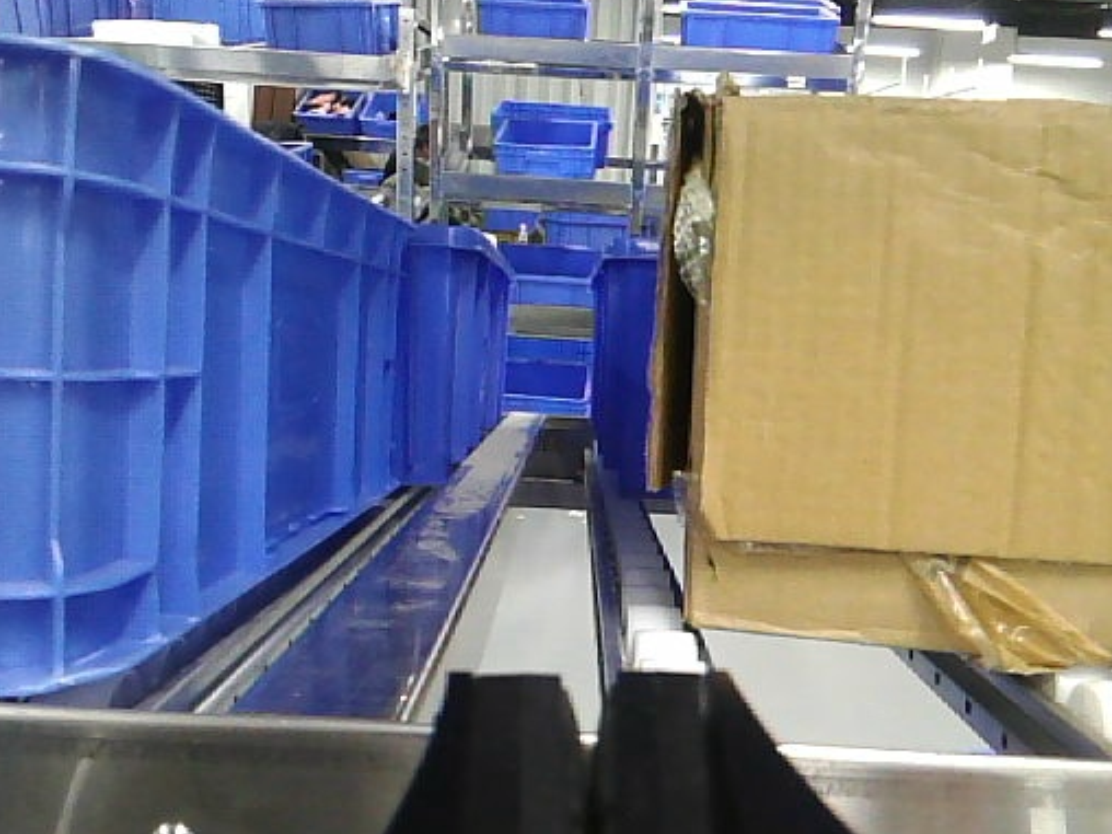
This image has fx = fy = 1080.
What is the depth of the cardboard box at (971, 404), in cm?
36.7
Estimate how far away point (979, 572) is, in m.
0.376
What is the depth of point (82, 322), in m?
0.275
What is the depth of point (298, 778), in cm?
20.2
